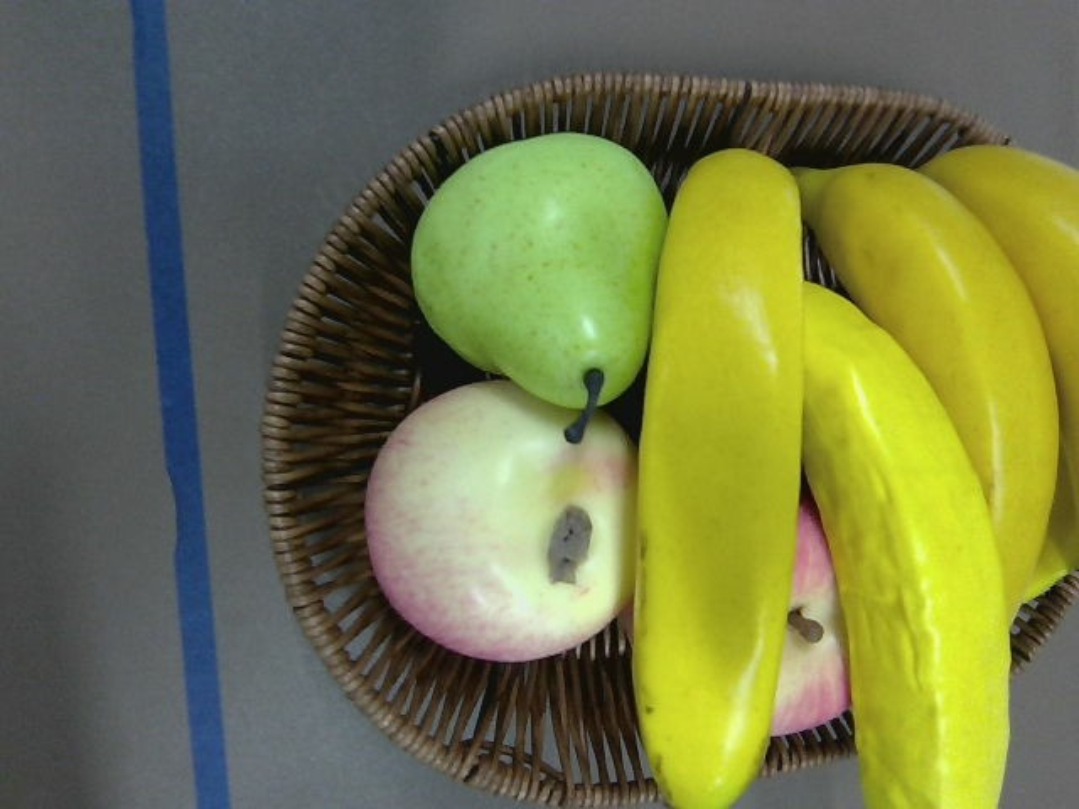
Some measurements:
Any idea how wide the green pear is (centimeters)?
about 7 cm

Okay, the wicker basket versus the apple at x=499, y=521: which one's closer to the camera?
the apple

